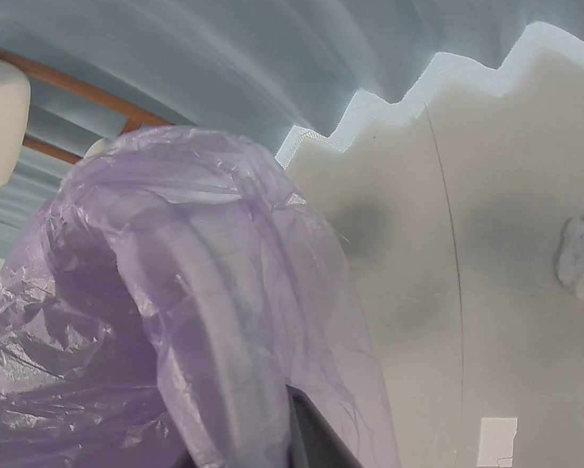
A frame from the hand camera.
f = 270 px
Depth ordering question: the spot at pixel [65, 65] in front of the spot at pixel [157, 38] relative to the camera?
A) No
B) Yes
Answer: B
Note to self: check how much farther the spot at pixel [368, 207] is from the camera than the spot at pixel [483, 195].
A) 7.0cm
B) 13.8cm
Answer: B
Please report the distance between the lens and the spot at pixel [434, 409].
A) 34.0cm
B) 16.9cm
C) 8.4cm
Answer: A
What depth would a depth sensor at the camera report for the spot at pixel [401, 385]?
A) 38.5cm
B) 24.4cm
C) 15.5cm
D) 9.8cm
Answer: A
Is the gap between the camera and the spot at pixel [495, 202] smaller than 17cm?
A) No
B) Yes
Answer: A
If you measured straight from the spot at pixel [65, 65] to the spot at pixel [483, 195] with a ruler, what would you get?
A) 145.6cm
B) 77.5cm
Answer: B
